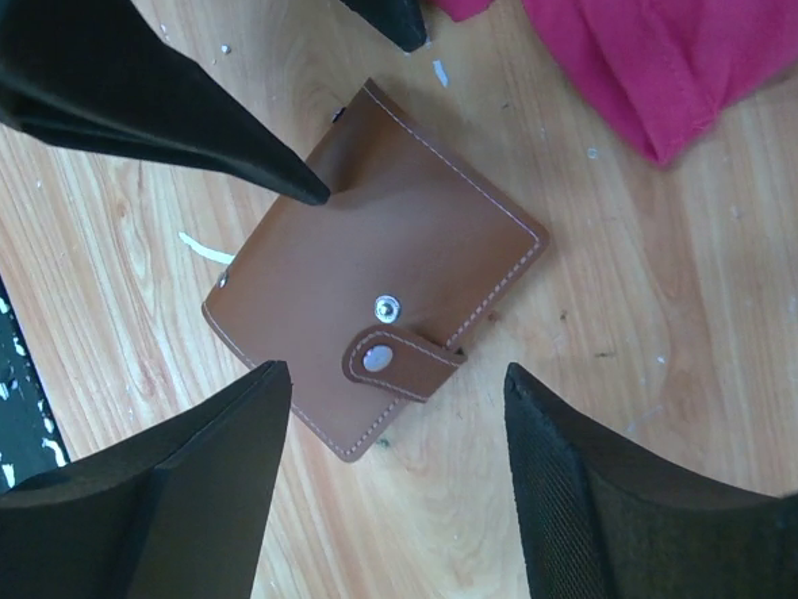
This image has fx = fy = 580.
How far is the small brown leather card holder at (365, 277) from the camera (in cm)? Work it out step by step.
Real span ~ 8.2 cm
Edge pixels: (276, 202), (463, 360)
Span in pixels = sqrt((463 - 276)**2 + (360 - 202)**2) = 245 px
Distance = focal length * real span / span in pixels = 580 * 8.2 / 245 = 19.4 cm
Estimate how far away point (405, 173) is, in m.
0.181
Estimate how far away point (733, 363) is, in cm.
18.1
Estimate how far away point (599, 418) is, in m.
0.196
